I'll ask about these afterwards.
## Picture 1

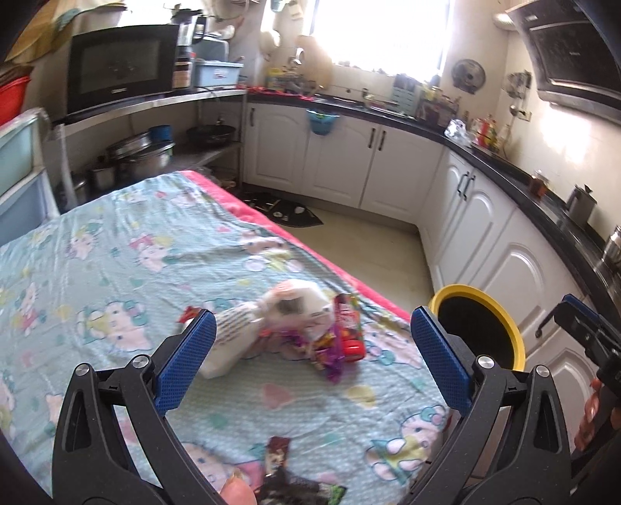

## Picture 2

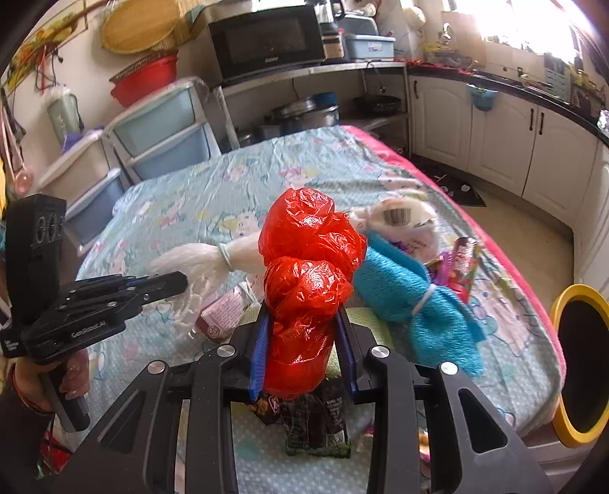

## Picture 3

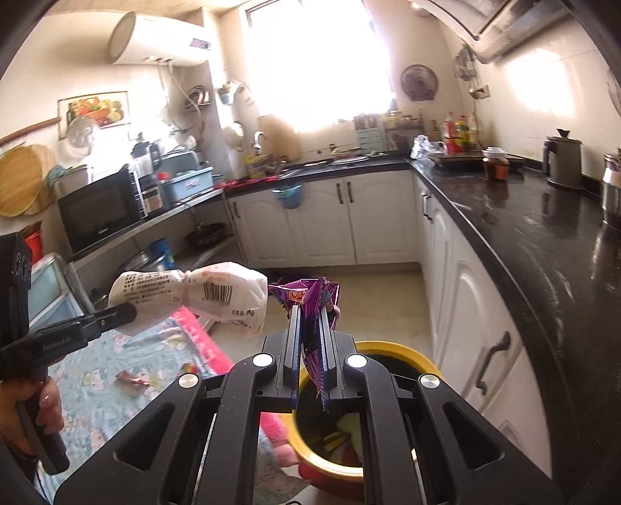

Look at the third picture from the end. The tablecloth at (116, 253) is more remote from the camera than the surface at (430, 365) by 23 cm.
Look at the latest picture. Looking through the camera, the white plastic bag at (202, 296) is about 20 cm away.
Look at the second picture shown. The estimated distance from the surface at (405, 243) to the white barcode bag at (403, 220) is 2 cm.
